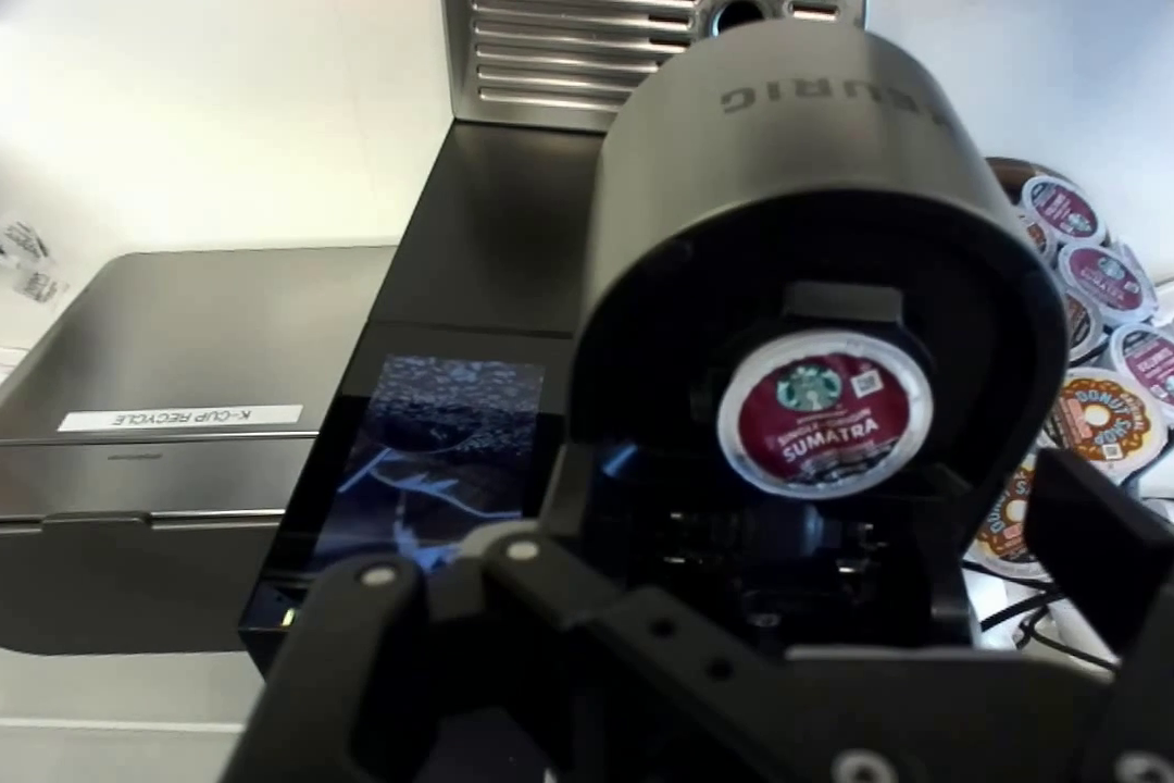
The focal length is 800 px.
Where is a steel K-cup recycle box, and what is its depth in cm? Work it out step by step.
Pixel: (165, 360)
Edge pixels: (57, 654), (212, 251)
Size in the image = √((212 − 57)² + (654 − 251)²) = 432 px
Actual size ≈ 24.3 cm
Depth = focal length × actual size / size in the image = 800 × 24.3 / 432 = 45.0 cm
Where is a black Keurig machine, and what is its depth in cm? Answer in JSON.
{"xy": [786, 140], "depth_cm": 17.0}
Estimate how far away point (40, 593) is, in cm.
38.9
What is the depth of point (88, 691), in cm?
54.1
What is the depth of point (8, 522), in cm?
35.7
